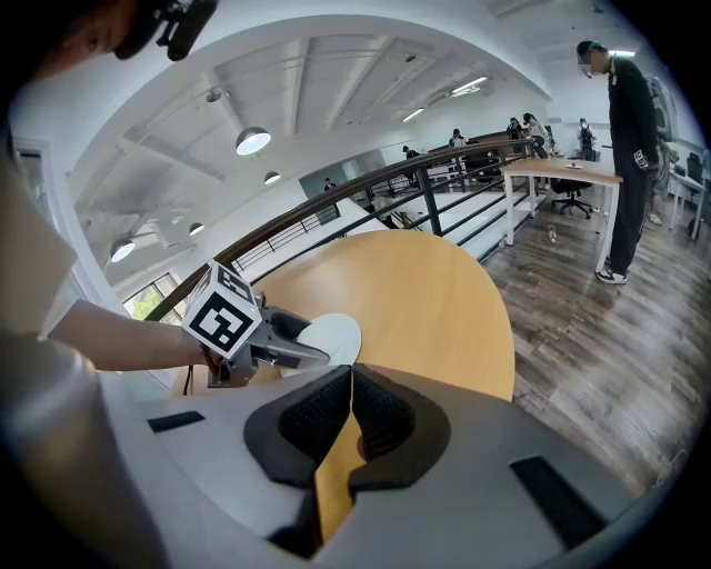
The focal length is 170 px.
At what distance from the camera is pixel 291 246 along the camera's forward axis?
557.4 centimetres

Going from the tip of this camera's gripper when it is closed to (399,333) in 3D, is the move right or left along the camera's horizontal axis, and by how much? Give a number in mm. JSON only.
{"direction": "right", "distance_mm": 76}

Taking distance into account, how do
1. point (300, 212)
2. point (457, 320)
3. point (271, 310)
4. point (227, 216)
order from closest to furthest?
point (457, 320), point (271, 310), point (300, 212), point (227, 216)

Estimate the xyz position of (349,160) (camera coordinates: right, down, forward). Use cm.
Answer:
(-18.7, -480.3, 592.5)

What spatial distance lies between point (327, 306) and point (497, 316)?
0.33 metres

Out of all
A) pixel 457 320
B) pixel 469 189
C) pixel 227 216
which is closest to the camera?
pixel 457 320

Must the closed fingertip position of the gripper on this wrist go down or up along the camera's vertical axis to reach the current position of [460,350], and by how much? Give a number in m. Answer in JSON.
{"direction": "down", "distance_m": 0.036}

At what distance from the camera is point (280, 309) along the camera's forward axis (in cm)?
26.9

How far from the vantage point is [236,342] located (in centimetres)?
15.3

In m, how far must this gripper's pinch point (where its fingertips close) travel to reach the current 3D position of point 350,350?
0.15

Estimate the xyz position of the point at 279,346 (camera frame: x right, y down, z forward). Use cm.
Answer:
(-9.2, 8.2, 19.0)

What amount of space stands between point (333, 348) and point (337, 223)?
18.520ft

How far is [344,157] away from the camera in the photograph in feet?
19.05

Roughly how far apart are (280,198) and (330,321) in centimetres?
671.6

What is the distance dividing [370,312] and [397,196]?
20.746 feet

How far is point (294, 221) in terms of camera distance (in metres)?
0.86

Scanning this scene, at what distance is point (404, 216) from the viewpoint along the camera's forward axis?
18.153 feet

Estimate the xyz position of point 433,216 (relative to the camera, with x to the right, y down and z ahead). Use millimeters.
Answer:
(587, -468, 1123)

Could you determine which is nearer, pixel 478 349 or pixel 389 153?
pixel 478 349

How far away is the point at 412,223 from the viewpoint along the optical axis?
3.659 feet

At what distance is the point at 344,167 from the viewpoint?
19.635 ft

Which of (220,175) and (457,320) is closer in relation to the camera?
(457,320)

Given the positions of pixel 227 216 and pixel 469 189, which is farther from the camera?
pixel 227 216

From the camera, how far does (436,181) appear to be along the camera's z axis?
13.672 ft

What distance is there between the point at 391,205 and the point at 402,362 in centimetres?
102.6

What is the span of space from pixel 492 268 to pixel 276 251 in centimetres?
604.1

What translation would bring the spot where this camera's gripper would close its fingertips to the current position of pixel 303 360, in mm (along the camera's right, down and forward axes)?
(-61, 56, 102)
